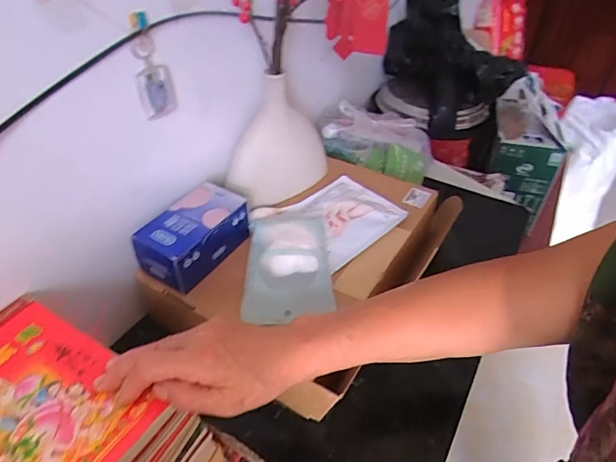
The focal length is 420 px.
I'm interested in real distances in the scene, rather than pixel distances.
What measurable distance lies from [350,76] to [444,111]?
7.93 inches

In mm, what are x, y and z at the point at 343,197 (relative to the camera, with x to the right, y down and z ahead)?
(51, -48, 597)

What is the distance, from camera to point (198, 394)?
32.3 cm

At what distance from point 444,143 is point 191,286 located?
60.3cm

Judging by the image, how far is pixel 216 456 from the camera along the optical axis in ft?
1.377

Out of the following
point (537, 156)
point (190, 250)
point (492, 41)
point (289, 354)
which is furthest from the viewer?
point (492, 41)

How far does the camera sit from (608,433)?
10.64 inches

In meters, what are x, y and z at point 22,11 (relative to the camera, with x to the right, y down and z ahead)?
(-0.216, -0.166, 0.318)

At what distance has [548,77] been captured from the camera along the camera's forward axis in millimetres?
1442

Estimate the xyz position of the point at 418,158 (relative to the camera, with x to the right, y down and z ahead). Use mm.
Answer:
(190, -125, 722)

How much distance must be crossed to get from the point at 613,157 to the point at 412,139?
3.324 ft

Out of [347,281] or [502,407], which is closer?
[347,281]

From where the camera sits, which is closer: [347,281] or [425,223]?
[347,281]

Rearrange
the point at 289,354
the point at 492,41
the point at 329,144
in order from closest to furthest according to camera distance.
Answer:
the point at 289,354 < the point at 329,144 < the point at 492,41

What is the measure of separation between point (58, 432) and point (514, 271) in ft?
1.283

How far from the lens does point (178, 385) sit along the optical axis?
0.321m

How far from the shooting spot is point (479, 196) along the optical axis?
749 millimetres

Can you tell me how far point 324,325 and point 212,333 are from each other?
0.322ft

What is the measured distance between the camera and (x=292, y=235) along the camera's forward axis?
508 mm

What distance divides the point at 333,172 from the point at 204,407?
0.411 m

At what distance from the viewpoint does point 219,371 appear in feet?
1.057

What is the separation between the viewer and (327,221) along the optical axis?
560 millimetres

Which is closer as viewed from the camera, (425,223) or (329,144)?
(425,223)
